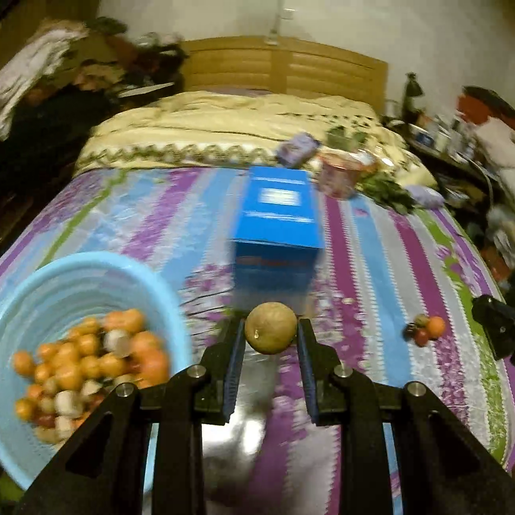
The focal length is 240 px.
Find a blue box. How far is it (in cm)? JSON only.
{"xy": [277, 240], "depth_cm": 20.7}
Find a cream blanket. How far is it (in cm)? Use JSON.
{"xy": [191, 127], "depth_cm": 79.9}
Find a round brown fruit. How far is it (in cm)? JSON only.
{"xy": [270, 324], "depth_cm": 10.9}
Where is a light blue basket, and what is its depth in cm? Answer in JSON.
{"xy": [77, 287], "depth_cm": 28.7}
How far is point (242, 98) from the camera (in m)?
1.059
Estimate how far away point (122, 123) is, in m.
0.788
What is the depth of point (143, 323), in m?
0.296
